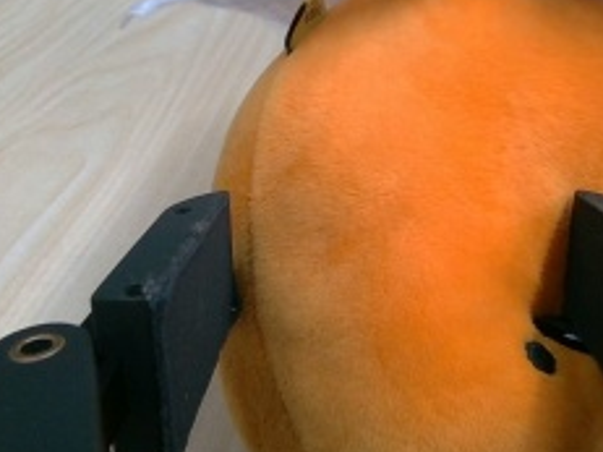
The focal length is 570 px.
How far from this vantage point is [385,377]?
94 millimetres

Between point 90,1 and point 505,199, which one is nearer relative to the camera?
point 505,199

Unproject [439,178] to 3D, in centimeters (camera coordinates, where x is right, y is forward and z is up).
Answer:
(2.3, 9.3, 0.8)

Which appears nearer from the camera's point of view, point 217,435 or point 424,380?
point 424,380

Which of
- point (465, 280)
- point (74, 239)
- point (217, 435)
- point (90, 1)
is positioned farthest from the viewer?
point (90, 1)

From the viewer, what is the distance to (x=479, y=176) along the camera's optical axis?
9.3 centimetres

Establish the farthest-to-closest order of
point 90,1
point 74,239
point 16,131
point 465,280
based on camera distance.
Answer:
point 90,1, point 16,131, point 74,239, point 465,280

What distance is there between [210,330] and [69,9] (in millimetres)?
228

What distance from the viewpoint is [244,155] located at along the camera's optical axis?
0.102 m

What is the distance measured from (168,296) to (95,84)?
185mm

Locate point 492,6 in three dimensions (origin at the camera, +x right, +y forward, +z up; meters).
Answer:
(0.037, 0.104, 0.042)

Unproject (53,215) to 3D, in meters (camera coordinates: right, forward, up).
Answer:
(-0.078, 0.187, 0.004)

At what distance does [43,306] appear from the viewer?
0.544 ft

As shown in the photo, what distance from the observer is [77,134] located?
0.211 m

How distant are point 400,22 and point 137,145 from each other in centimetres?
13.2

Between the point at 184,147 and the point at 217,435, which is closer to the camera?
the point at 217,435

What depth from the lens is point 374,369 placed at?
0.089m

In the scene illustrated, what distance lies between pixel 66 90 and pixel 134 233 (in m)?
0.079

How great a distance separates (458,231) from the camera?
3.56 inches

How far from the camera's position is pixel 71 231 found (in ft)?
0.602

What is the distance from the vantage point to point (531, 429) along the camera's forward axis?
0.266 ft

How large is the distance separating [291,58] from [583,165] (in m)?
0.057

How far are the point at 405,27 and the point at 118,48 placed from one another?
0.179 meters
